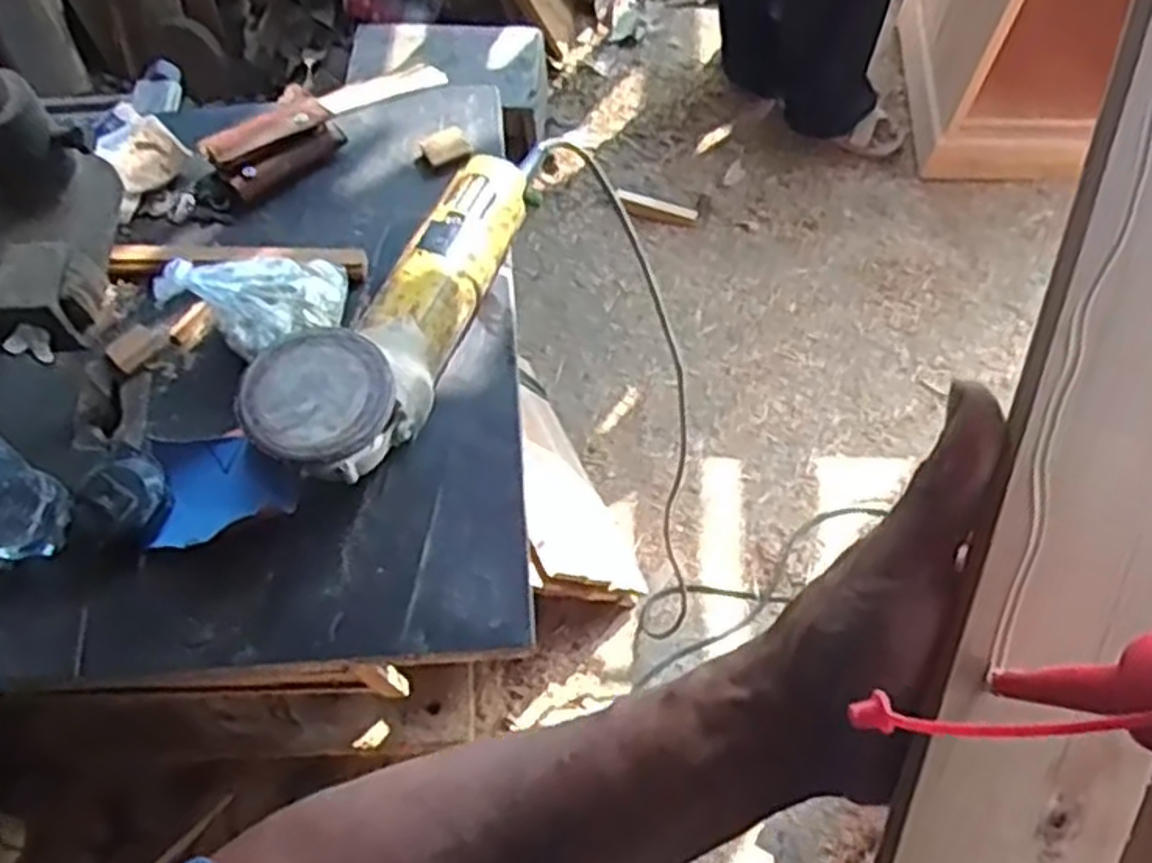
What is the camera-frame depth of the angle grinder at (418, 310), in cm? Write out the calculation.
Edges: (247, 438), (529, 177)
Real size across the view ≈ 25.9 cm
Size in the image = √((529 − 247)² + (438 − 177)²) = 384 px
Focal length ≈ 960 px
Distance from the camera = focal length × real size ÷ size in the image = 960 × 25.9 ÷ 384 = 64.8 cm
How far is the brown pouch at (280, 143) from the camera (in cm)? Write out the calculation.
Edges: (218, 178), (332, 113)
Real size across the view ≈ 10.5 cm
Size in the image = √((332 − 218)² + (178 − 113)²) = 131 px
Distance from the camera = focal length × real size ÷ size in the image = 960 × 10.5 ÷ 131 = 76.9 cm
